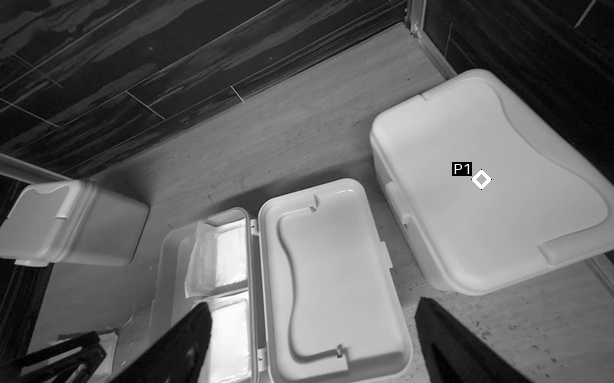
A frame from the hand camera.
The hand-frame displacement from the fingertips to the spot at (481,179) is 16.4 centimeters right, 0.4 centimeters up and 12.8 centimeters forward.
